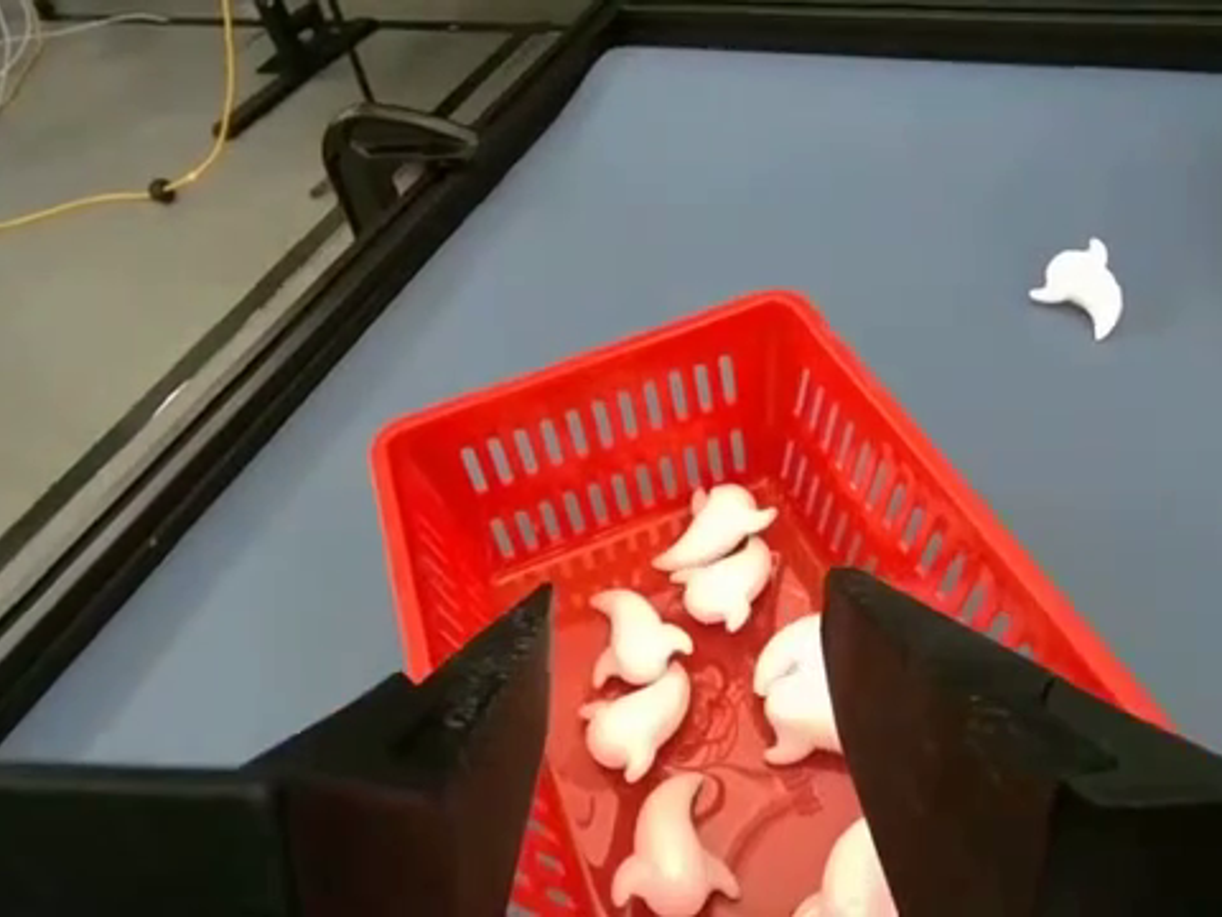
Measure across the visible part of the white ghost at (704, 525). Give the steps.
Actual size ≈ 3.1 cm
Opposite edges: (655, 558), (751, 496)
Apparent size = √((751 − 655)² + (558 − 496)²) = 114 px
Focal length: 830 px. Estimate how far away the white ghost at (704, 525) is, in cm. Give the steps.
Depth = focal length × actual size / apparent size = 830 × 3.1 / 114 = 22.6 cm
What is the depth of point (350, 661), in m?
0.225
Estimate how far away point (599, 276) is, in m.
0.316
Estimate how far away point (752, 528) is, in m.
0.217
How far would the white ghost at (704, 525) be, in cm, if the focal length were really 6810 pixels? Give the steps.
Depth = focal length × actual size / apparent size = 6810 × 3.1 / 114 = 185.2 cm
